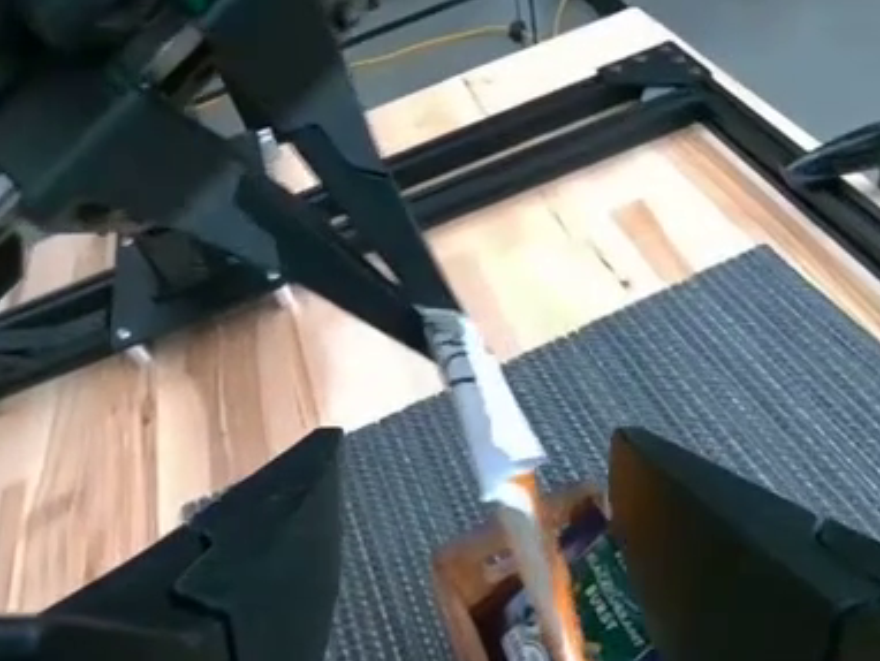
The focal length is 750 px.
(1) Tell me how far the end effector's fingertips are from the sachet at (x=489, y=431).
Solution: Approximately 4 millimetres.
